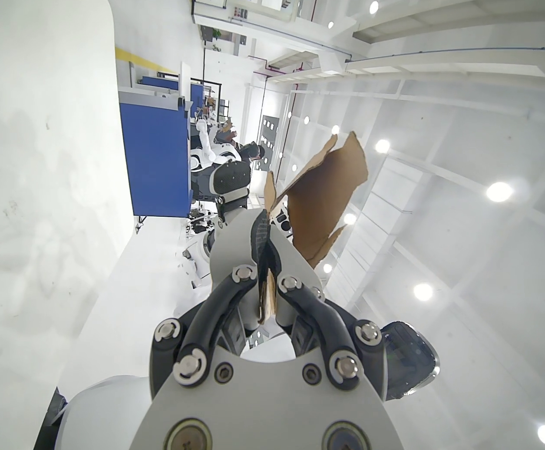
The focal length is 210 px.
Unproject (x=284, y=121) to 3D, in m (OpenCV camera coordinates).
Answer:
(0.453, -3.997, 8.038)

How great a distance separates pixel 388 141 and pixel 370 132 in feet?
1.971

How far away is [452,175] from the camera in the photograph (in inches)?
150.49

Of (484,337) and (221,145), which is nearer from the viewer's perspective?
(221,145)

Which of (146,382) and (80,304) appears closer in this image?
(80,304)

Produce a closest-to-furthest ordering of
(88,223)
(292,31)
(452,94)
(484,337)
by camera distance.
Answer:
(88,223) → (484,337) → (452,94) → (292,31)

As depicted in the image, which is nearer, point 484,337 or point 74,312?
point 74,312

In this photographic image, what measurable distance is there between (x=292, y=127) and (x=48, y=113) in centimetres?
858.6

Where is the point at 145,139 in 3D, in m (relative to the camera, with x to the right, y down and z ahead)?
(-0.640, -0.430, 1.013)

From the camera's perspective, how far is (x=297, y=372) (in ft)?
0.197

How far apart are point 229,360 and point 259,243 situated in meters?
0.058

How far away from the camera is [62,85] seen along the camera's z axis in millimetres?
295

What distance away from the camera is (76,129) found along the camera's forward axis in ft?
1.130

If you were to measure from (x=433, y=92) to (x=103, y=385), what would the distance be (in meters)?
6.021

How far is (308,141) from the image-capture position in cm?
723.8

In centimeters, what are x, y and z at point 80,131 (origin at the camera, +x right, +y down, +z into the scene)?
(-35.6, -17.4, 35.7)

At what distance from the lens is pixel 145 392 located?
41.3cm

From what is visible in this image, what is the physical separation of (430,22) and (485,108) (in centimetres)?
194.6

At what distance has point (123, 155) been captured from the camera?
1.823ft

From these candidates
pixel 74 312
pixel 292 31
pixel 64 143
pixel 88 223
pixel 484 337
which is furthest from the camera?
pixel 292 31

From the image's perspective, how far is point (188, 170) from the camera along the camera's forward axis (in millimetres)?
1159

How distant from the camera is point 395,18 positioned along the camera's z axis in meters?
3.920

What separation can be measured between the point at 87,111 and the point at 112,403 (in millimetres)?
594
